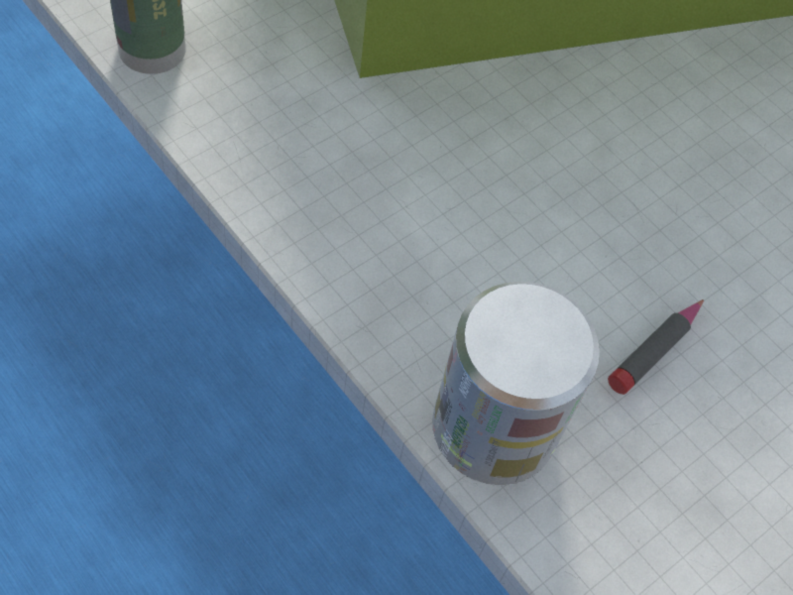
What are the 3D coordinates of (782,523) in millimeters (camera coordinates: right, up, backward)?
(223, -130, -670)

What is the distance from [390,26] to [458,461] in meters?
0.300

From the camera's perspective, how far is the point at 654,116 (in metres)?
0.818

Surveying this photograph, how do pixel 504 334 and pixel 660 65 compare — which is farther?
pixel 660 65

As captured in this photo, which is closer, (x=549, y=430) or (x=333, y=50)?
(x=549, y=430)

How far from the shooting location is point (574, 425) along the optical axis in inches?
27.15

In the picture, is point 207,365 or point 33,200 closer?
point 207,365

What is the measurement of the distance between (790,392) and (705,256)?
0.105 metres

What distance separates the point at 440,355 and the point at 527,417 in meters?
0.131

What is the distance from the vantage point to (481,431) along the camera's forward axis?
0.610 m

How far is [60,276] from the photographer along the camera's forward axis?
141.6 centimetres

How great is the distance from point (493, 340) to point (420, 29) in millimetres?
284

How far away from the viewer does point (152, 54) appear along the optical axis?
2.554 feet

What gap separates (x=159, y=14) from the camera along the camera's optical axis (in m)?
0.750

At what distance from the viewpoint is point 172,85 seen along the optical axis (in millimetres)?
792

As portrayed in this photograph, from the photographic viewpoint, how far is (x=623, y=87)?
2.719 ft

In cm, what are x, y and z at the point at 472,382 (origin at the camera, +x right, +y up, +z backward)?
(3.8, -4.2, -58.0)
